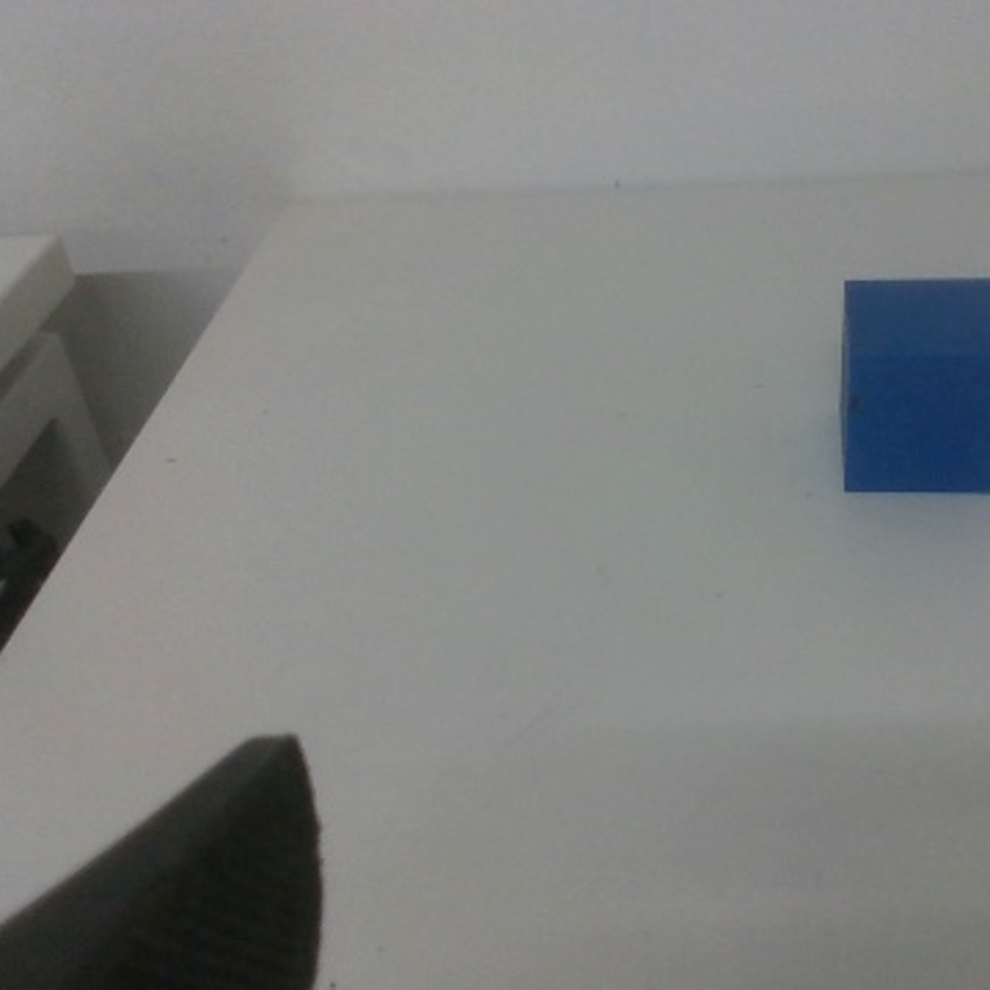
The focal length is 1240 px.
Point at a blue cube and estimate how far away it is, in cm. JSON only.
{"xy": [930, 342], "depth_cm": 35.4}
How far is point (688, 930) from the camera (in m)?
0.26
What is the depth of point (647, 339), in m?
0.47
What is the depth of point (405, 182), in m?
0.60
